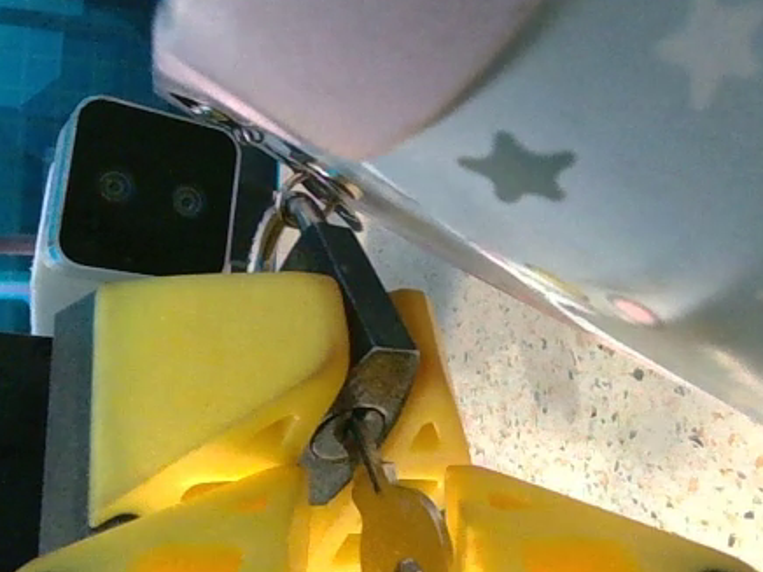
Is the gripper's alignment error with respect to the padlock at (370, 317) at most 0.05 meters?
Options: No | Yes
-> Yes
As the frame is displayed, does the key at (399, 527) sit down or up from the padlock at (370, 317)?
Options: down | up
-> down
